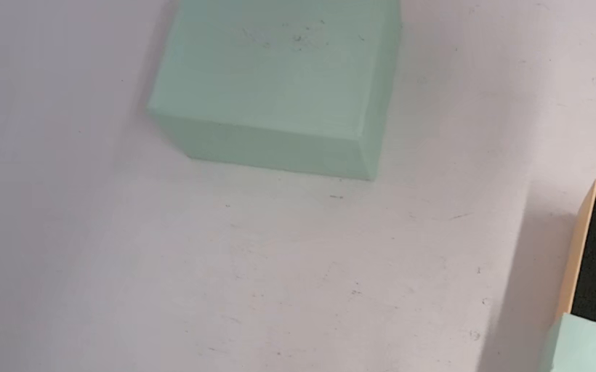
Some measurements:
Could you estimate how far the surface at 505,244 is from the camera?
About 21.0 centimeters
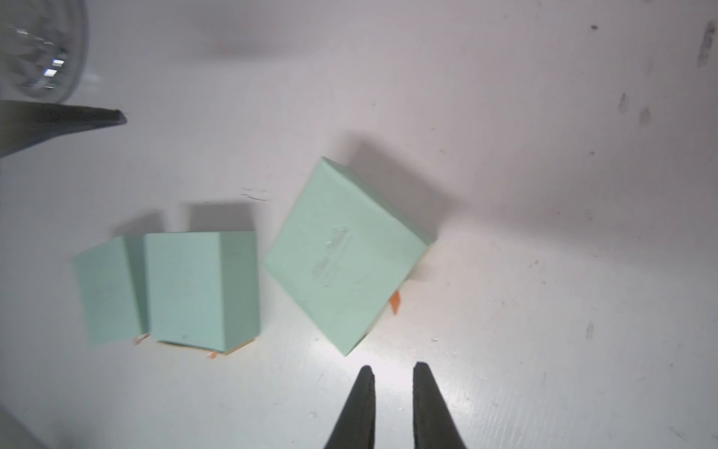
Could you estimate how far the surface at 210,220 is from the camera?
About 24.5 centimeters
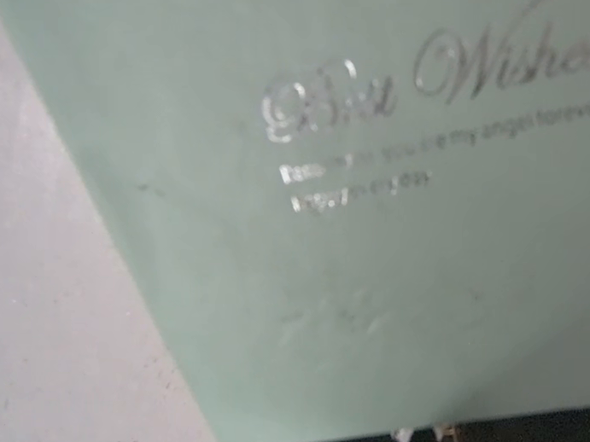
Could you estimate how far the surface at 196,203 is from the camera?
About 8.0 centimeters
